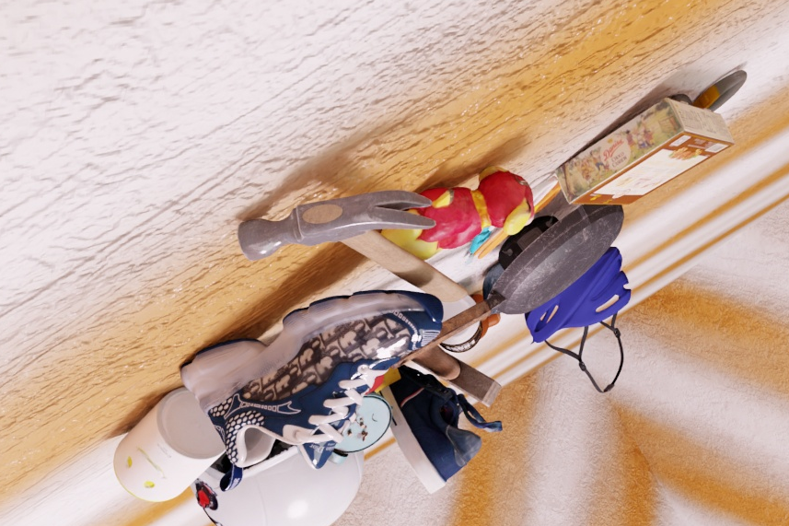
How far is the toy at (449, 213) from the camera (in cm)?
72.8
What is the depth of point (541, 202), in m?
0.890
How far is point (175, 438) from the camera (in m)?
0.814
